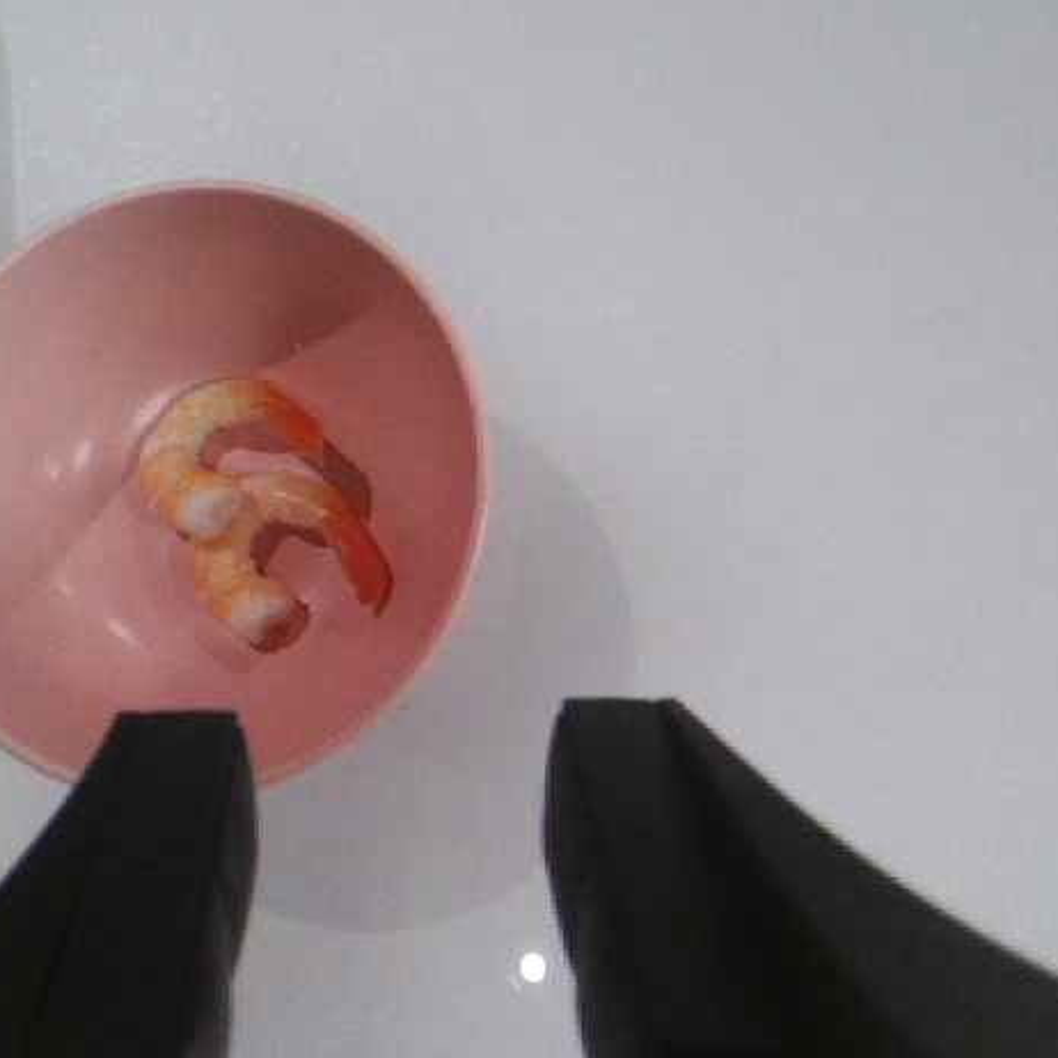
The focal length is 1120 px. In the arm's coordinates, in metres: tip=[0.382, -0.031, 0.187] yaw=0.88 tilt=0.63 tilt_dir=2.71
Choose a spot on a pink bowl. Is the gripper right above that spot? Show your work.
Pink bowl: at (49, 601)
Going straight down, the gripper lands at: (524, 776)
Error right in the picture: about -0.111 m
Error up in the picture: about 0.043 m
Picture right, in the arm's axes = (cos(yaw), sin(yaw)) = (cos(0.88), sin(0.88)) = (0.637, 0.771)
Picture up, in the arm's axes = (-sin(yaw), cos(yaw)) = (-0.771, 0.637)
Move = error right * picture right + error up * picture up = -0.111 * (0.637, 0.771) + 0.043 * (-0.771, 0.637) = (-0.104, -0.058) m
Target = tip + move = (0.382, -0.031) + (-0.104, -0.058) = (0.278, -0.089) m
Length of the move = sqrt((-0.104)^2 + (-0.058)^2) = 0.119 m
Lined up (within 0.02 m)? 0.119 >= 0.02, so no
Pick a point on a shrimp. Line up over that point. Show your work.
Shrimp: at (191, 495)
Going straight down, the gripper lands at: (524, 776)
Error right in the picture: about -0.075 m
Error up in the picture: about 0.068 m
Picture right, in the arm's axes = (cos(yaw), sin(yaw)) = (cos(0.88), sin(0.88)) = (0.637, 0.771)
Picture up, in the arm's axes = (-sin(yaw), cos(yaw)) = (-0.771, 0.637)
Move = error right * picture right + error up * picture up = -0.075 * (0.637, 0.771) + 0.068 * (-0.771, 0.637) = (-0.100, -0.015) m
Target = tip + move = (0.382, -0.031) + (-0.100, -0.015) = (0.282, -0.046) m
Length of the move = sqrt((-0.100)^2 + (-0.015)^2) = 0.101 m
Already lined up (within 0.02 m)? 0.101 >= 0.02, so no
